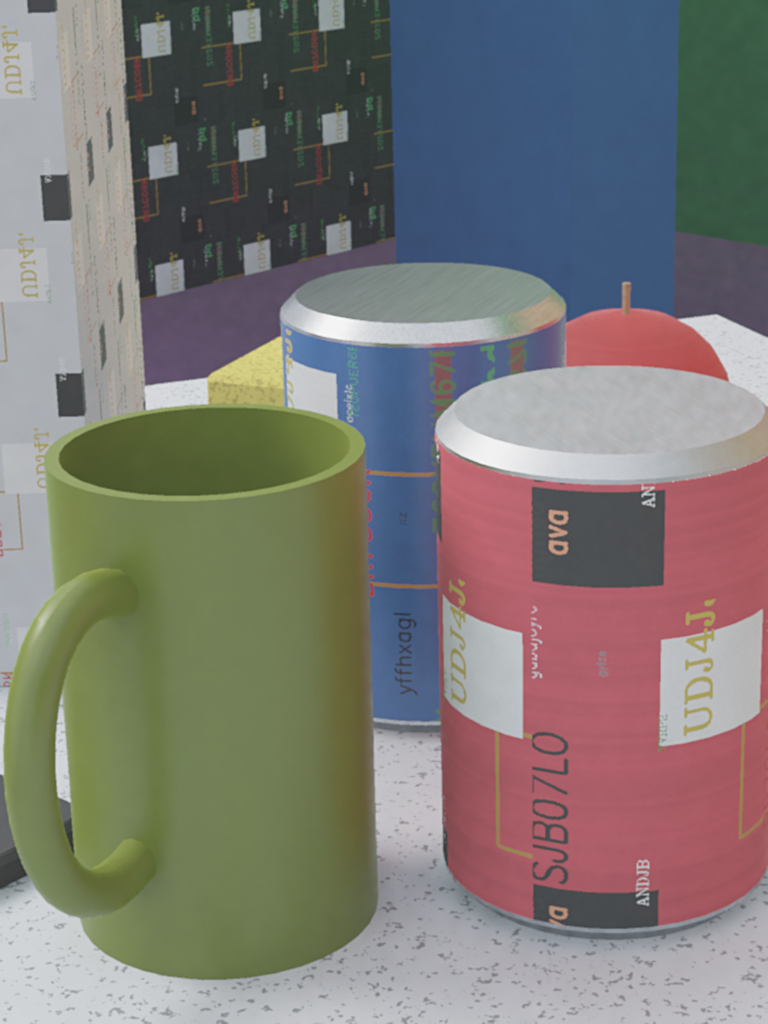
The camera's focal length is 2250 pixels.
The image puts the can @ <604, 648> at a depth of 45.9 centimeters.
The depth of the spot at pixel <611, 136> minus the depth of the mug @ <202, 691> comes out to 219.9 centimeters.
distance from the mug @ <202, 691> to the spot at pixel <584, 738> is roughly 8.0 centimeters
The spot at pixel <23, 802> is at a depth of 42.9 centimeters.
From the look of it, the spot at pixel <334, 774> is 47.1 centimeters from the camera.
The camera sees the spot at pixel <738, 9> at a depth of 380.3 centimeters.
Taking depth into account, the spot at pixel <738, 9> and the can @ <604, 648> are 350.1 centimeters apart.
